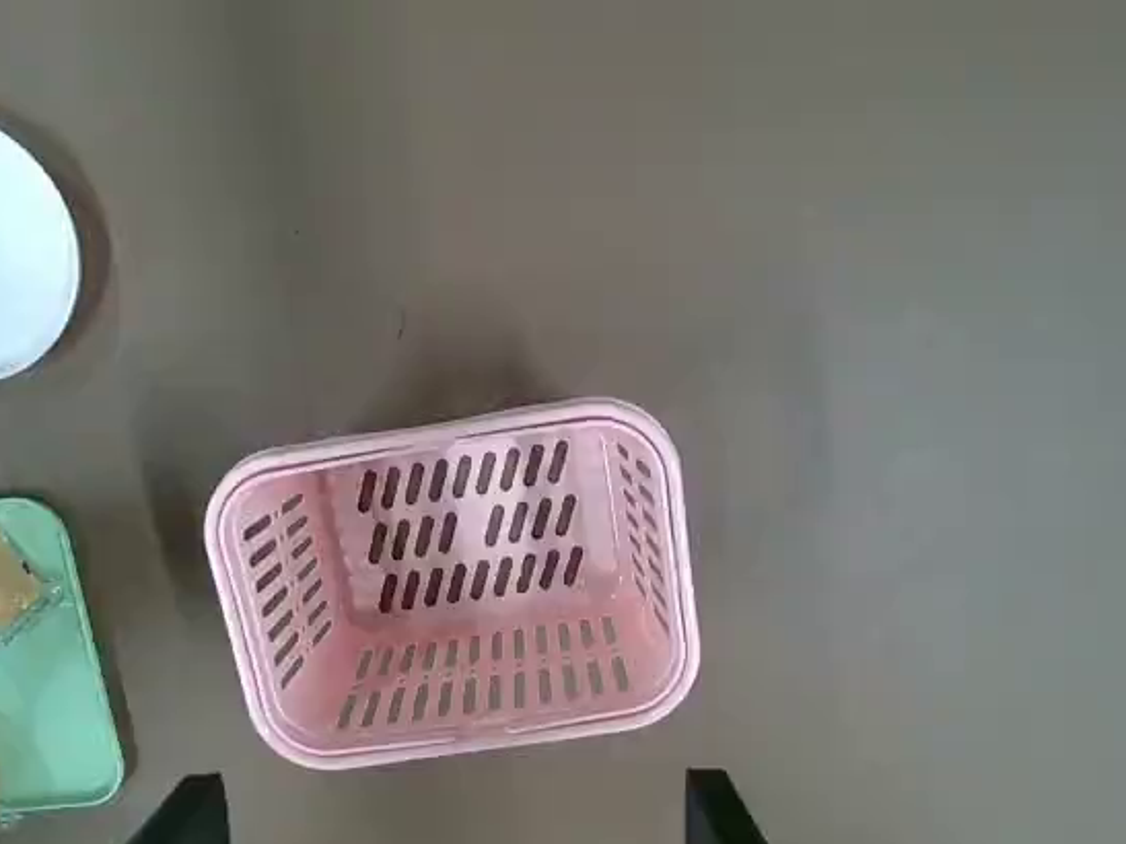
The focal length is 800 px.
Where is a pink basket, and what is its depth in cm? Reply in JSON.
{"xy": [451, 587], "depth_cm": 62.5}
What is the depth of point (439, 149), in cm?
55.0
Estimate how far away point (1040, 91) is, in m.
0.530
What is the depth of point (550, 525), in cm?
61.1
